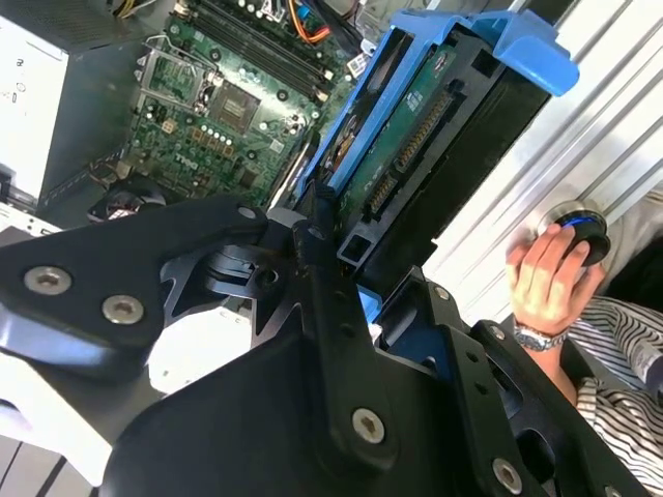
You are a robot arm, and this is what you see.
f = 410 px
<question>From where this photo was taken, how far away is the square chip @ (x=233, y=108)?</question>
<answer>42.9 cm</answer>
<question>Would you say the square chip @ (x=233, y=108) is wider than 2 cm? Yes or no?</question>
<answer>yes</answer>
